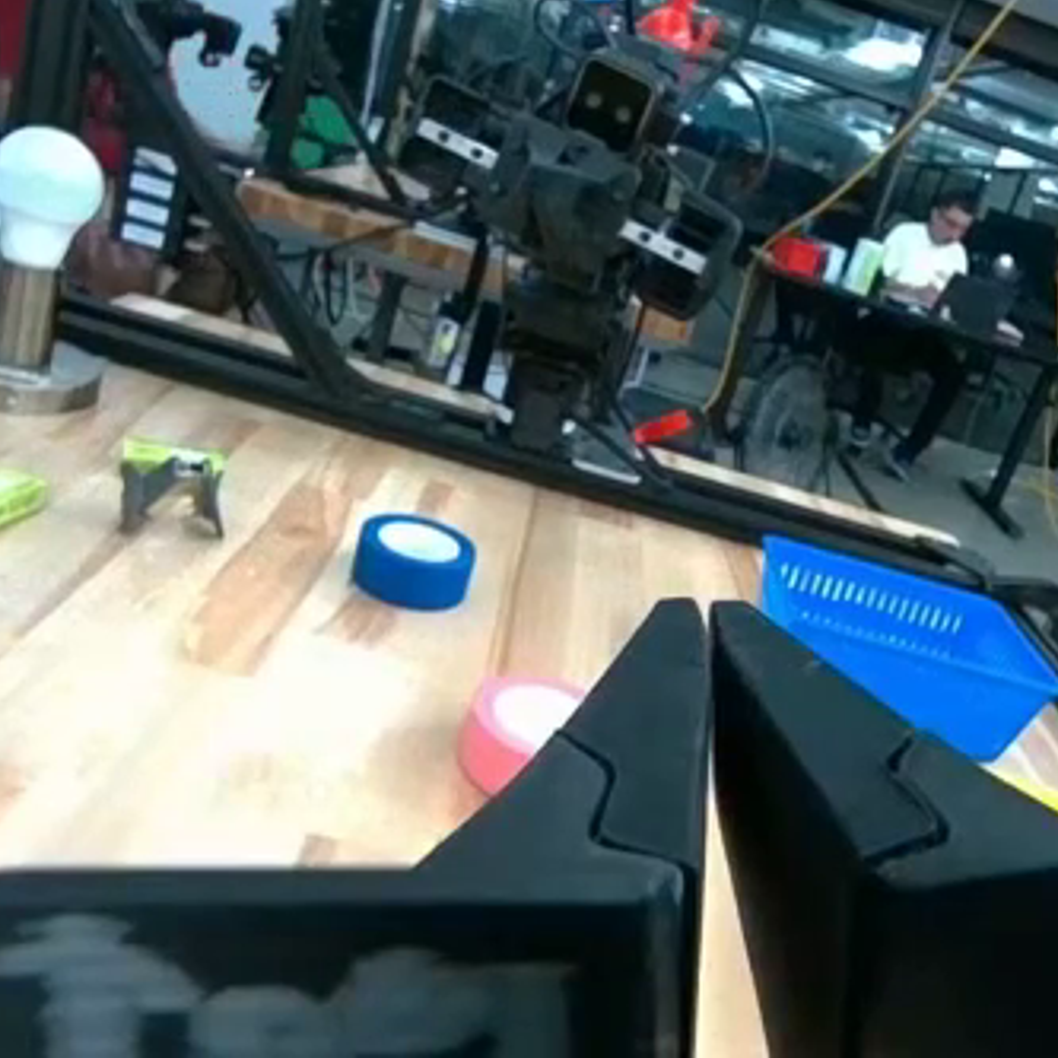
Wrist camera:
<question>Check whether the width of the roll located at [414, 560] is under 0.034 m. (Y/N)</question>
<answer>N</answer>
